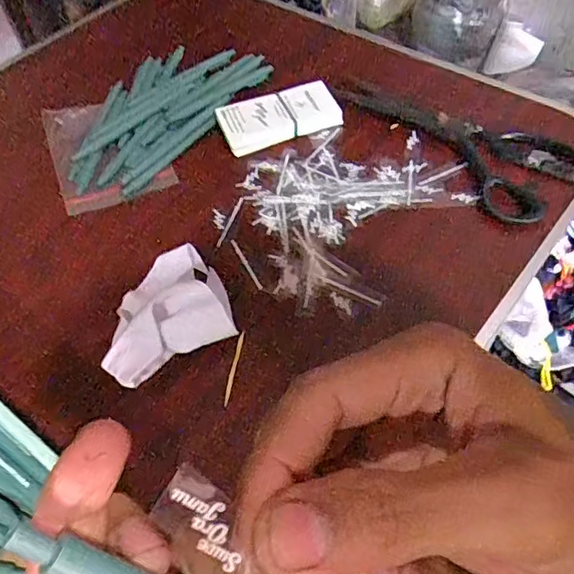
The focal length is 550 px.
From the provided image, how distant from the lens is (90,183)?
496mm

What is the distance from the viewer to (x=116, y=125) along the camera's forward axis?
20.74 inches

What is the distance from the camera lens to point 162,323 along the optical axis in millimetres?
377

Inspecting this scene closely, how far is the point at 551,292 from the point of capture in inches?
40.30

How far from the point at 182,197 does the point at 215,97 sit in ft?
0.421

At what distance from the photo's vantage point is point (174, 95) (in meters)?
0.543

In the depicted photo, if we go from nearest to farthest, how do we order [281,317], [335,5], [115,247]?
[281,317] < [115,247] < [335,5]

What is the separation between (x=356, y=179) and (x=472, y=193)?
0.098 meters

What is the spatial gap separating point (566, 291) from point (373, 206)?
2.352 feet

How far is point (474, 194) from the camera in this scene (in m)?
0.465

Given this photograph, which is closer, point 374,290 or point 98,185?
point 374,290

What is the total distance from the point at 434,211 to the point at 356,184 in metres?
0.070

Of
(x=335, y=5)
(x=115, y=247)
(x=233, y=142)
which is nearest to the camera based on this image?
(x=115, y=247)

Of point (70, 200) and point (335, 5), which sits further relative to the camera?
point (335, 5)

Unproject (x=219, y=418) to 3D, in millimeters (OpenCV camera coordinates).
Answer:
(-45, 88, 371)

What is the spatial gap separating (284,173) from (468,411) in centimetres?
36.7

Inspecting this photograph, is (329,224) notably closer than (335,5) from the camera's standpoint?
Yes

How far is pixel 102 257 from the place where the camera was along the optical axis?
44.8 cm

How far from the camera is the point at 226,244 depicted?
0.454 meters

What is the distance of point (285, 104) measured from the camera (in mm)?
523

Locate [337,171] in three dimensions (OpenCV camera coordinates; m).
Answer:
(0.045, -0.103, 0.491)

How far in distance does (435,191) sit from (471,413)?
1.122 ft

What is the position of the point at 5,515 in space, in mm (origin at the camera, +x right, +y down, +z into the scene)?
(-160, 130, 315)
